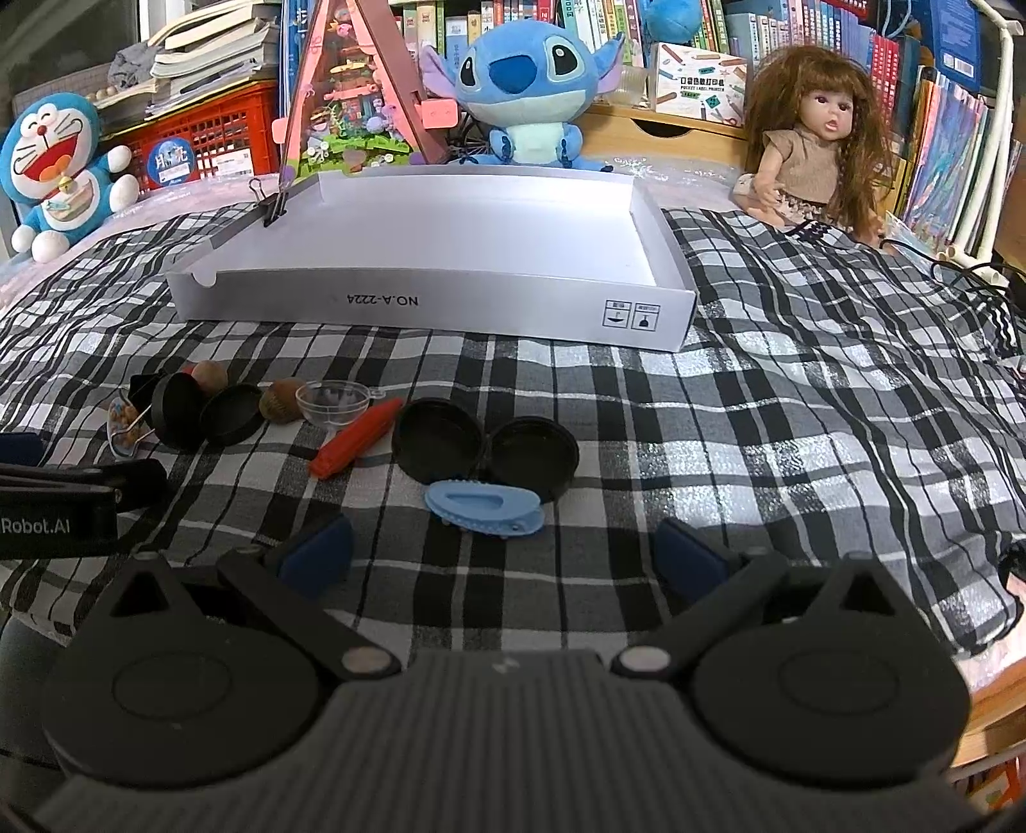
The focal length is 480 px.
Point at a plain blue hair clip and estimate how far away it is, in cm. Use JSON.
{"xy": [485, 509], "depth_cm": 15.1}
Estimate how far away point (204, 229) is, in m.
0.36
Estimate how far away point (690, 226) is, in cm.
34.4
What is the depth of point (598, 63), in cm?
39.8
